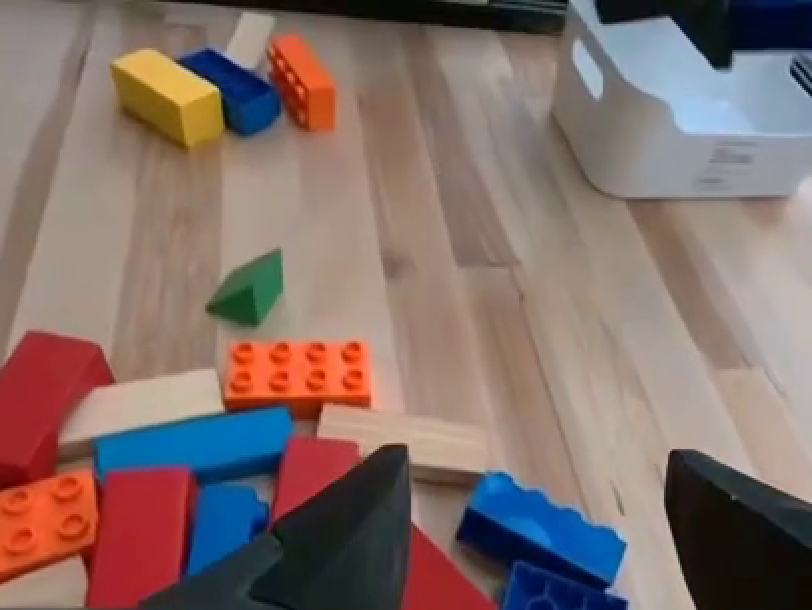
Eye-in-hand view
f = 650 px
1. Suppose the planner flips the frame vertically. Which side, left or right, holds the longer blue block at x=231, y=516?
left
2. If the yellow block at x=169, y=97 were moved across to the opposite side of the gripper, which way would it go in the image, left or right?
right
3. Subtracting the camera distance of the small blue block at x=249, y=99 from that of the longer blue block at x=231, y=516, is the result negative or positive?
negative
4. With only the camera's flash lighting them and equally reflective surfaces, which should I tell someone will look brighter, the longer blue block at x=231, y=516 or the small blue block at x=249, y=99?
the longer blue block
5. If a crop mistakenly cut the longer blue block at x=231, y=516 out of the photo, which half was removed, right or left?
left
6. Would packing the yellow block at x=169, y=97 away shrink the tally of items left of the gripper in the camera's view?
yes
